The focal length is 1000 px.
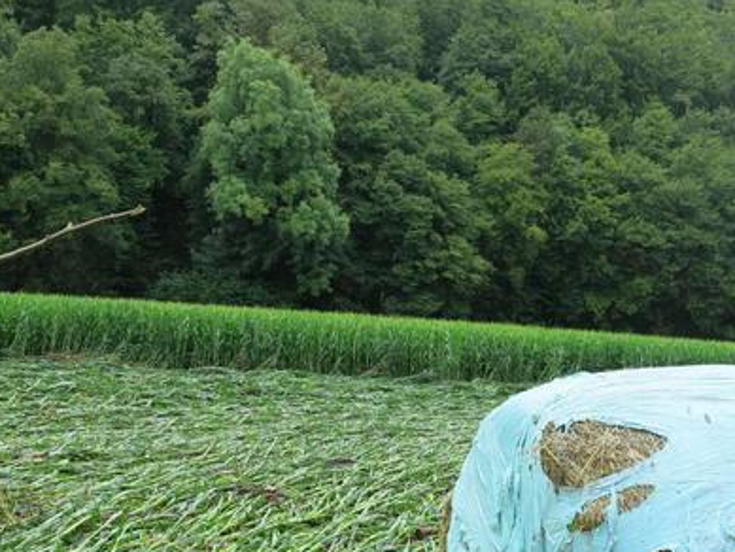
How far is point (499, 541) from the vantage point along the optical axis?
295 centimetres

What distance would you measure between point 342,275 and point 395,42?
786 inches

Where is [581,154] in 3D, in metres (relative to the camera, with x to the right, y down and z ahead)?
(9.65, -5.50, 44.95)

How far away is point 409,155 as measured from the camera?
39839mm

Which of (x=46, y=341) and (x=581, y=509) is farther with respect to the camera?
(x=46, y=341)

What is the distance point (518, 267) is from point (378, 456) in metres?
34.0

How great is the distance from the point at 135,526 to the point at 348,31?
4868 cm

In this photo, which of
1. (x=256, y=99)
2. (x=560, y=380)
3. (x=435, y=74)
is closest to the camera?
(x=560, y=380)

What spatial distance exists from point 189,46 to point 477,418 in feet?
142

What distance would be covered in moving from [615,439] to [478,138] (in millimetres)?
46170

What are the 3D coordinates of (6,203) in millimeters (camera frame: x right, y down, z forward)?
(-11685, -2350, 32741)

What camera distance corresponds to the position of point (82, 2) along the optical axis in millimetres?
50675

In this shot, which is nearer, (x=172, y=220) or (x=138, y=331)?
(x=138, y=331)

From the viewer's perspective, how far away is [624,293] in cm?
4115

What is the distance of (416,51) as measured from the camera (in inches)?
2151

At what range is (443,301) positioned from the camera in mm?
37891

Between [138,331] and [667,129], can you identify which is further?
[667,129]

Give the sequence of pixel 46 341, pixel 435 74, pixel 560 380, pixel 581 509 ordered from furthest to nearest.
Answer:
pixel 435 74 → pixel 46 341 → pixel 560 380 → pixel 581 509

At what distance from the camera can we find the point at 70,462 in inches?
245

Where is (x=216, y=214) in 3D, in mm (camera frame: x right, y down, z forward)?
(-5699, -2313, 37922)

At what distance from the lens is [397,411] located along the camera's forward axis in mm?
10403

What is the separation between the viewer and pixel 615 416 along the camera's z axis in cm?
278

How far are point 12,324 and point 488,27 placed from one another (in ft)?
151
